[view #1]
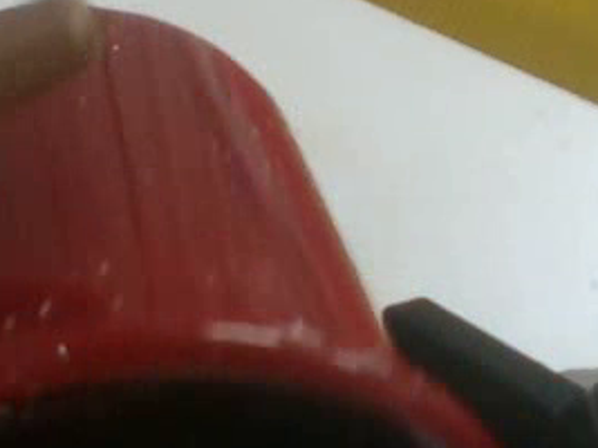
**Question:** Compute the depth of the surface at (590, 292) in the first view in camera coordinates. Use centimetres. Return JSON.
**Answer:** {"result_cm": 55.6}

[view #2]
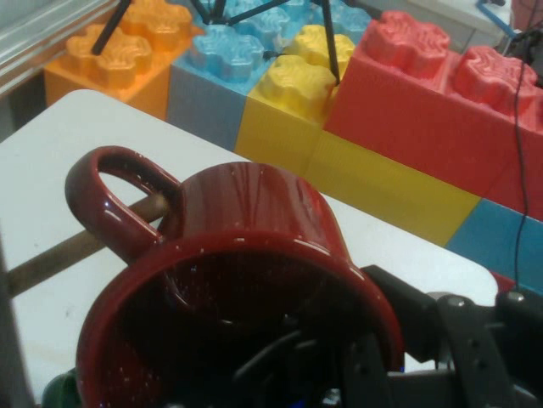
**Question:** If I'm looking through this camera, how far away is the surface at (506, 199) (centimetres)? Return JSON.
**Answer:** {"result_cm": 87.6}

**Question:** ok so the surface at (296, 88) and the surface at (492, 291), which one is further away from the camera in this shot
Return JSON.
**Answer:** {"result": "surface at (296, 88)"}

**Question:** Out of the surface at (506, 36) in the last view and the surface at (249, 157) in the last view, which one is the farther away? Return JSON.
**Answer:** {"result": "surface at (506, 36) in the last view"}

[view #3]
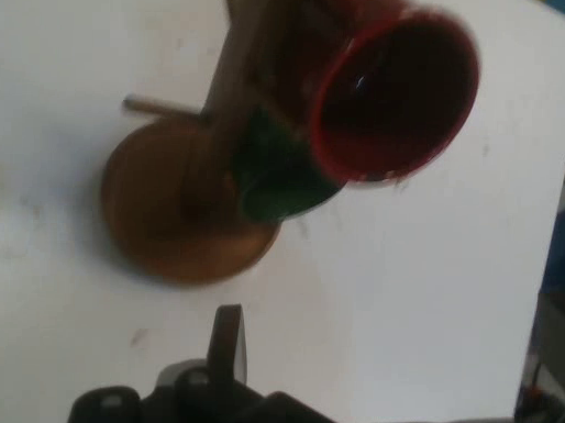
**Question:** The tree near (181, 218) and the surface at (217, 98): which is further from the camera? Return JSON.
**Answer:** {"result": "tree near (181, 218)"}

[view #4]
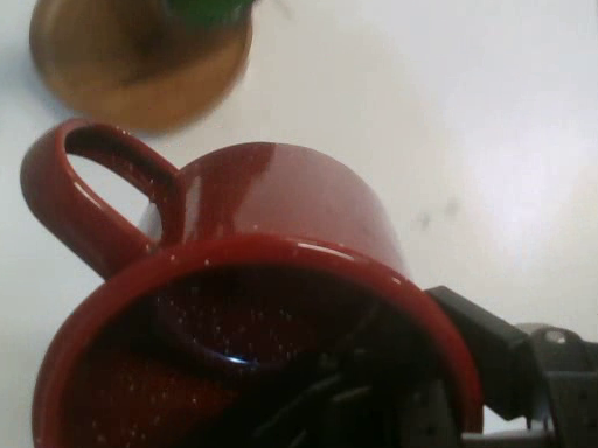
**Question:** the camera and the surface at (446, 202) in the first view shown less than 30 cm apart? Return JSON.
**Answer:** {"result": false}

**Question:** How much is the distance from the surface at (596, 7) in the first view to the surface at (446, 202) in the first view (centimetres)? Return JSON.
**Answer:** {"result_cm": 38.6}

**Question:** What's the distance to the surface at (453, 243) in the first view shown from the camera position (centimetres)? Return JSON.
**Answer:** {"result_cm": 55.1}

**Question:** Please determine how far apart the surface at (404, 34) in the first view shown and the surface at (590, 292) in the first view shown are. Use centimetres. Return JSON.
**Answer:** {"result_cm": 14.3}

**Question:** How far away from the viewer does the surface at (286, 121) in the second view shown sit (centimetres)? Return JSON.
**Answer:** {"result_cm": 92.5}

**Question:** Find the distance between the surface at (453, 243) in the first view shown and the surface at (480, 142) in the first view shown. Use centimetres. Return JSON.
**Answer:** {"result_cm": 5.9}

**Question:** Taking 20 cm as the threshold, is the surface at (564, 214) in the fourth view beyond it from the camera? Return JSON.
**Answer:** {"result": true}

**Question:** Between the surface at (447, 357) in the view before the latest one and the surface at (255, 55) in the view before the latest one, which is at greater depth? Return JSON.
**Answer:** {"result": "surface at (447, 357) in the view before the latest one"}

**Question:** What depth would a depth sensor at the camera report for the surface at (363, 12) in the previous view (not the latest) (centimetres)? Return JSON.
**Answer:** {"result_cm": 31.9}

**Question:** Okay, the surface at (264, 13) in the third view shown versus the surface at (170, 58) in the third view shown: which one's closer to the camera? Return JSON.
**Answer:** {"result": "surface at (264, 13) in the third view shown"}

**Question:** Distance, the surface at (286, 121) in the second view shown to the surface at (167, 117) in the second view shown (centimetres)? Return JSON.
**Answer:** {"result_cm": 24.3}

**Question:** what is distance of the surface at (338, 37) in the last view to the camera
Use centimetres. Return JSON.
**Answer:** {"result_cm": 49.4}

